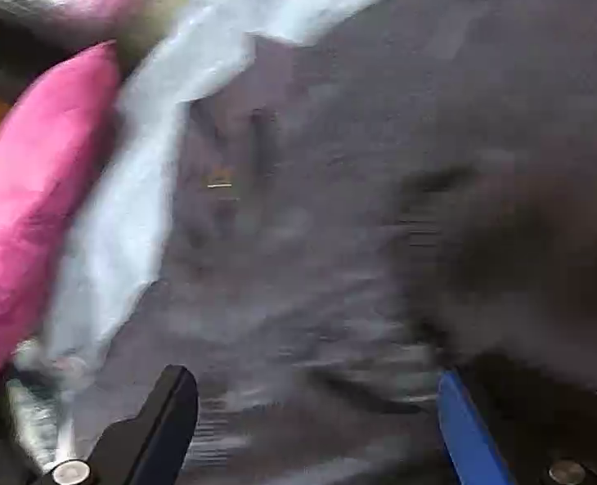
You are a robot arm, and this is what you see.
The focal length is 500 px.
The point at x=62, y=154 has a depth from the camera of 39.6 cm.
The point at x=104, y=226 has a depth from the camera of 46.8 cm.
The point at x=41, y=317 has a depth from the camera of 58.0 cm.
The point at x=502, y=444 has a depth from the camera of 8.2 cm.
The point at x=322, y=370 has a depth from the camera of 17.3 cm.
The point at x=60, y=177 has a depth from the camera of 40.5 cm.
